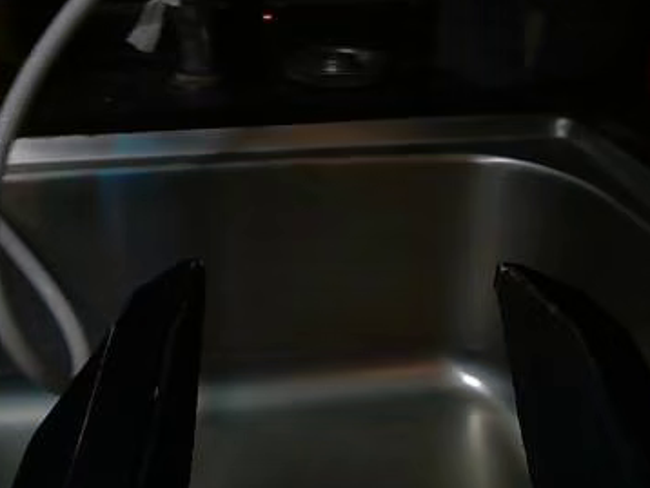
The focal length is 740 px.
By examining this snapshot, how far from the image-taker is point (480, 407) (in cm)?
53.1

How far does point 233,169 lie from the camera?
468 millimetres

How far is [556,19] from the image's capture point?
0.496m

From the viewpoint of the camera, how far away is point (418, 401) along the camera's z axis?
1.768 feet

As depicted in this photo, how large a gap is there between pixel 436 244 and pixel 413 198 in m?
0.038

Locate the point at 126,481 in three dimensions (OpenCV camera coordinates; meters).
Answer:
(-0.018, 0.021, 0.068)

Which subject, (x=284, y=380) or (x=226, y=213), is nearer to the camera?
(x=226, y=213)

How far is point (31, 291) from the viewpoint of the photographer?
466 mm

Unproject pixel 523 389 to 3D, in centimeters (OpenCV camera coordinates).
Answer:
(2.7, 1.9, 10.4)

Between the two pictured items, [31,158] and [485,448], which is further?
[485,448]

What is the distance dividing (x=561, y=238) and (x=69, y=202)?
0.309 meters

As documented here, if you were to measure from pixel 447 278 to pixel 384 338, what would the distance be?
63 millimetres

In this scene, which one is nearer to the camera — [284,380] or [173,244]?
[173,244]

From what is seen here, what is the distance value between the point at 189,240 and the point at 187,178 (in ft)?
0.140

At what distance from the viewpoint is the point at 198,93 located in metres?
0.493

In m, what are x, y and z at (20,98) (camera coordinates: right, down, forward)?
(-0.146, -0.070, 0.344)

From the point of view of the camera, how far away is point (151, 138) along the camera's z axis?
18.67 inches

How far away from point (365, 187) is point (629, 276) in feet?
0.541

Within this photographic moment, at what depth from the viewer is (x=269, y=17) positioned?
54.2cm

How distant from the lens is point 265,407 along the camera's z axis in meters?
0.530

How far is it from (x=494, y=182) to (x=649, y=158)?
0.310 ft
